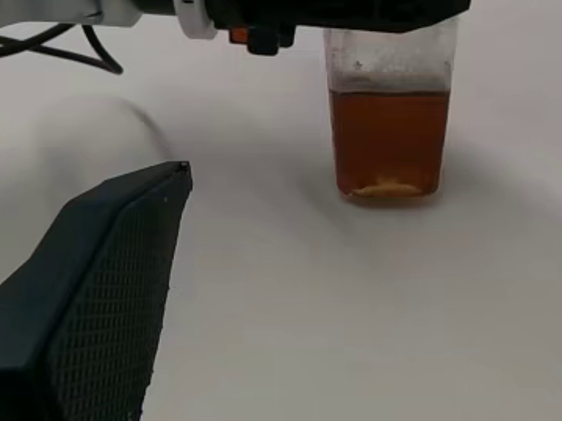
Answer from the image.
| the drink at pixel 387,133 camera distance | 28 centimetres |
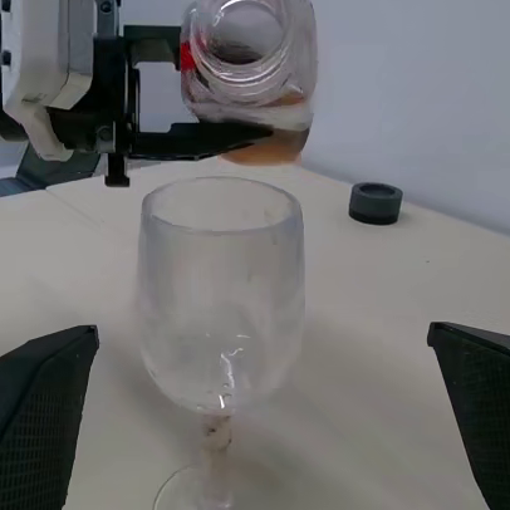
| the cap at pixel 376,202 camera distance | 56 centimetres |
